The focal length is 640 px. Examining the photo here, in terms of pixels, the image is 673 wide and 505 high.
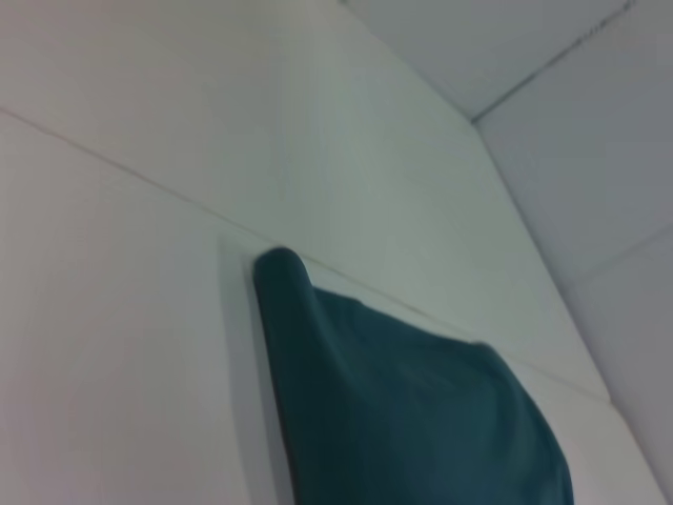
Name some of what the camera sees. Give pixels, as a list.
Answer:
- blue shirt (409, 421)

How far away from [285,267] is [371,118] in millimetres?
409

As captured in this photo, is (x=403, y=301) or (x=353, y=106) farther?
(x=353, y=106)

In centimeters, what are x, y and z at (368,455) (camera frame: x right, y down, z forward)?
(2.0, 10.0, 32.5)

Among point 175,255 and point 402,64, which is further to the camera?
point 402,64

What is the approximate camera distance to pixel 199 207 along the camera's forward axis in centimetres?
39.7

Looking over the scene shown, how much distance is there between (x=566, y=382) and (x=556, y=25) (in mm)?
615

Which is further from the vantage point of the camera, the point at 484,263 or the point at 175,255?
the point at 484,263

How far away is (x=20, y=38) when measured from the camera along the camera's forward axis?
1.185ft

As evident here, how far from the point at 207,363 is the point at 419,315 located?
264 mm

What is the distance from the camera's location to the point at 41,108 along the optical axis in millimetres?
341

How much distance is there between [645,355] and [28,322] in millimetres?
823

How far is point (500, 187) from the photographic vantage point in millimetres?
1076

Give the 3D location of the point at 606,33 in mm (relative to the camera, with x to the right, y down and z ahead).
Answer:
(449, -363, 1050)

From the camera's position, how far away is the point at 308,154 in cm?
56.4

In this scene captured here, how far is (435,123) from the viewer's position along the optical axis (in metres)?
0.980

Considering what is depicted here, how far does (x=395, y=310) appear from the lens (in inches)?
20.57

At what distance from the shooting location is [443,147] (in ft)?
3.060
